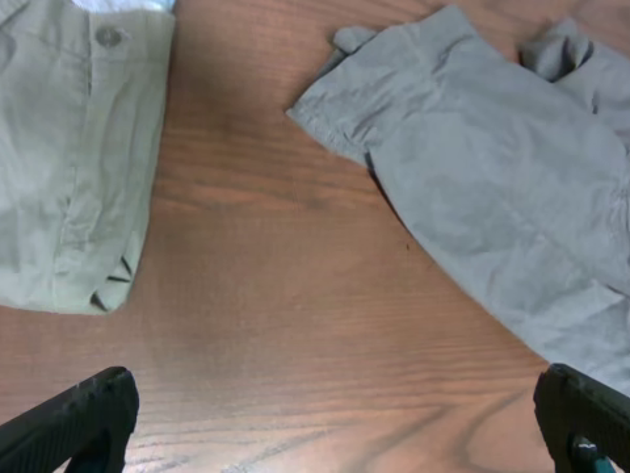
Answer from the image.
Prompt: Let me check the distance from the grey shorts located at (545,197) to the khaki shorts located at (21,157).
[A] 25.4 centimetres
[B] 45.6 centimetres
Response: B

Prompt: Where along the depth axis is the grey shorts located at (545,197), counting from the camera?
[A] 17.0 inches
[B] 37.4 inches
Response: A

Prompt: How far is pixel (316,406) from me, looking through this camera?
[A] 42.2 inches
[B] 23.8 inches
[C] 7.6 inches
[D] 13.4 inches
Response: D

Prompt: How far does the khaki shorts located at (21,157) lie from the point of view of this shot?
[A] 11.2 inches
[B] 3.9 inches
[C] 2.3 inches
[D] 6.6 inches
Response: A

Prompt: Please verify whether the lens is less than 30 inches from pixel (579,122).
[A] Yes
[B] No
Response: A

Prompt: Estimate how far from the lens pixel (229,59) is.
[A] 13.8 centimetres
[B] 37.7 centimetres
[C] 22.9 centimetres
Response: B

